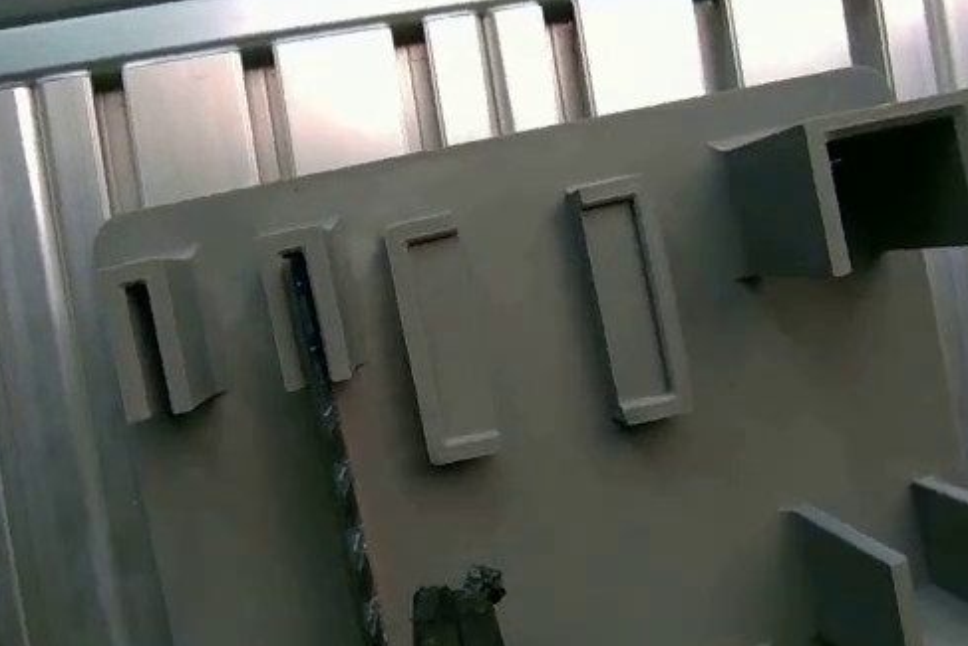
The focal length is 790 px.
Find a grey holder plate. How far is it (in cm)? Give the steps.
Position in the image: (591, 386)
Opposite edges: (155, 542), (948, 391)
Apparent size = sqrt((948 - 155)**2 + (542 - 391)**2) = 807 px
Actual size ~ 20.7 cm
Distance = focal length * actual size / apparent size = 790 * 20.7 / 807 = 20.3 cm
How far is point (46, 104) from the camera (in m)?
0.202
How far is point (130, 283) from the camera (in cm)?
17.5
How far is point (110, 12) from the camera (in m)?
0.203
